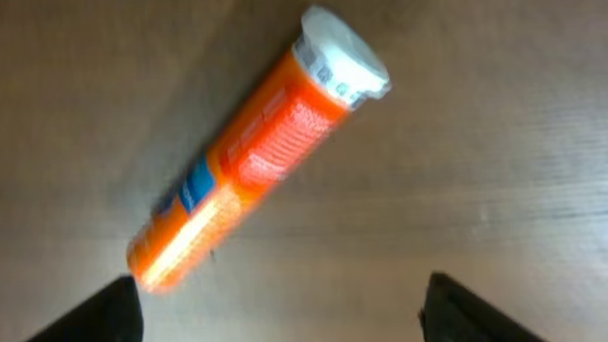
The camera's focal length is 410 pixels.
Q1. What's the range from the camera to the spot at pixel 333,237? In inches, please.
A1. Approx. 7.7 in

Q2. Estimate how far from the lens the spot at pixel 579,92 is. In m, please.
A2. Approx. 0.152 m

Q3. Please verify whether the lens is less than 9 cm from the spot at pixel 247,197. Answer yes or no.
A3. No

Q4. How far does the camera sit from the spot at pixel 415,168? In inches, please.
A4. Approx. 6.8 in

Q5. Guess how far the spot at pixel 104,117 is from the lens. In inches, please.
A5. Approx. 6.9 in

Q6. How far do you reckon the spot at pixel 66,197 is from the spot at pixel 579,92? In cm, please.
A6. Approx. 22.8 cm

